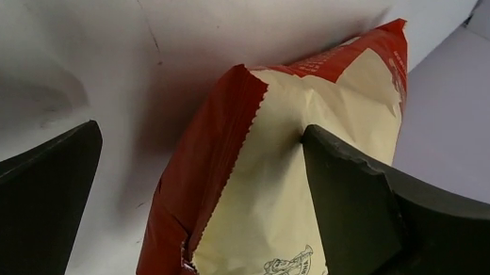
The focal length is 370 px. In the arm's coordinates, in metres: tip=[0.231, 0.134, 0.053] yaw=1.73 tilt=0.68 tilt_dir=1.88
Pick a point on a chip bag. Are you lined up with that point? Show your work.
Chip bag: at (291, 198)
Going straight down, the gripper lands at: (200, 131)
Offset right in the image ≈ 0.019 m
Offset up in the image ≈ -0.022 m
Image right, in the arm's axes = (cos(yaw), sin(yaw)) = (cos(1.73), sin(1.73)) = (-0.159, 0.987)
Image up, in the arm's axes = (-sin(yaw), cos(yaw)) = (-0.987, -0.159)
Move = offset right × image right + offset up × image up = 0.019 × (-0.159, 0.987) + (-0.022) × (-0.987, -0.159) = (0.019, 0.022) m
Target = tip + move = (0.231, 0.134) + (0.019, 0.022) = (0.250, 0.156) m
Length of the move = √(0.019² + 0.022²) = 0.029 m
Lined up (within 0.02 m)? 0.029 ≥ 0.02, so no
